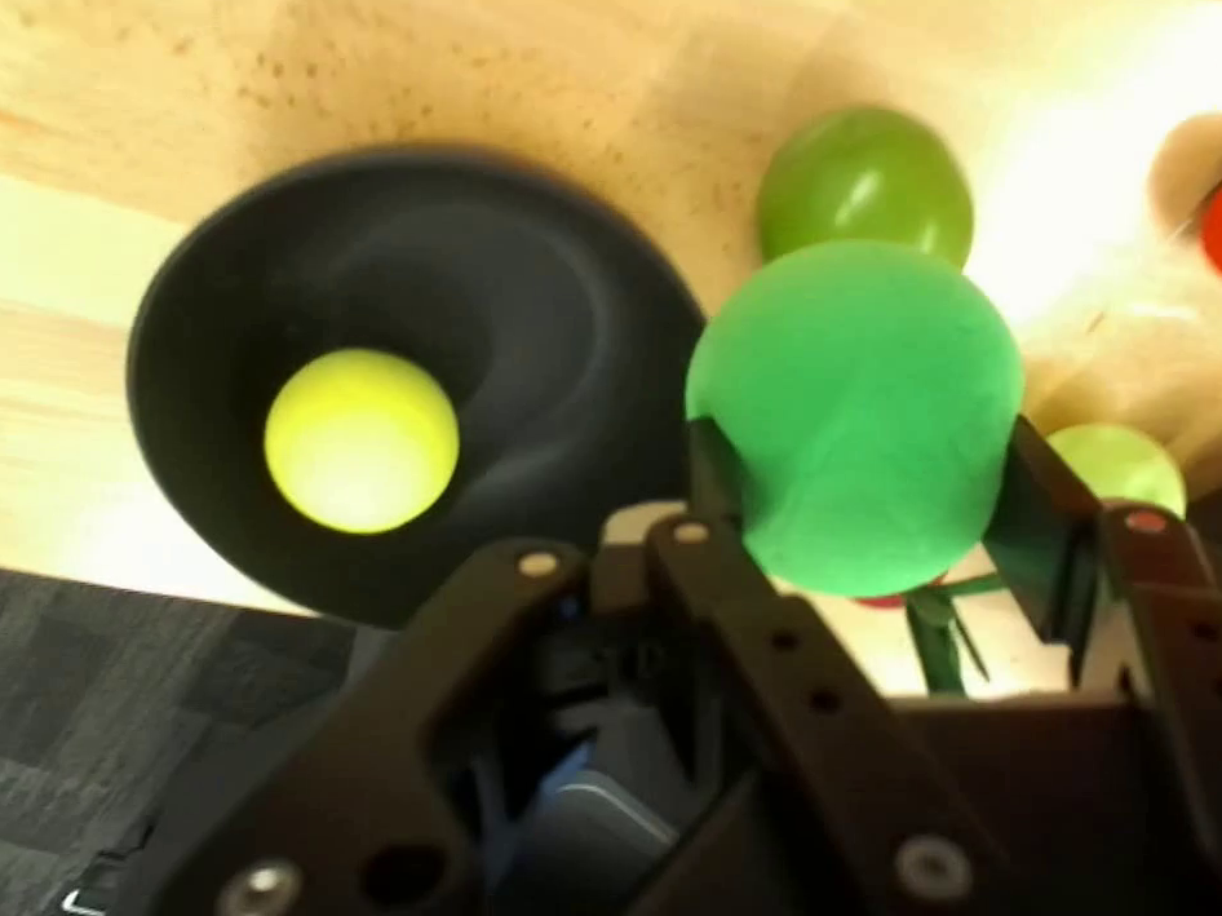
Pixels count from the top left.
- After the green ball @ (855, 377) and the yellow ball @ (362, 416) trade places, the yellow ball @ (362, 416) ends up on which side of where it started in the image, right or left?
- right
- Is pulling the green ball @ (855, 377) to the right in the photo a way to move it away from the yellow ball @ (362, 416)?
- yes
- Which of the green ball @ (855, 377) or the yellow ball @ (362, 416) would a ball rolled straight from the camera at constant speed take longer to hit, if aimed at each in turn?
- the yellow ball
